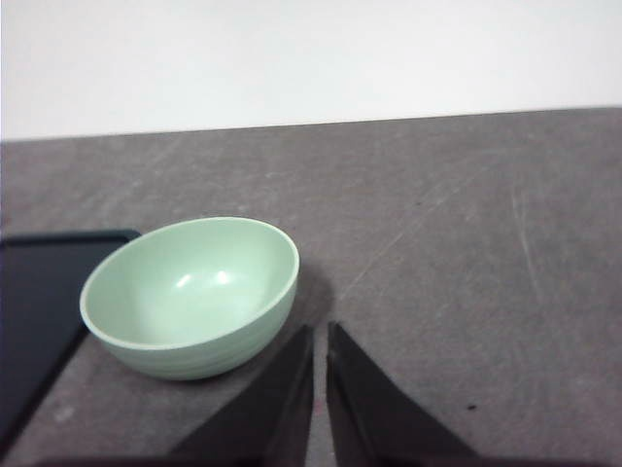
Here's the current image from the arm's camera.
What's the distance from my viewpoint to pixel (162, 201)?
0.502 m
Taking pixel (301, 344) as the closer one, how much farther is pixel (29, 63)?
0.564 m
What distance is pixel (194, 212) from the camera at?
0.475 m
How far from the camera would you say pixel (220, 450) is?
0.068 m
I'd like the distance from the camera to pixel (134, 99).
0.696 m
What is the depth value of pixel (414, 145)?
0.597 m
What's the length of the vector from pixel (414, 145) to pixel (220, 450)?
0.568 m
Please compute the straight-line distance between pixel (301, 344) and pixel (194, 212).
0.391 m
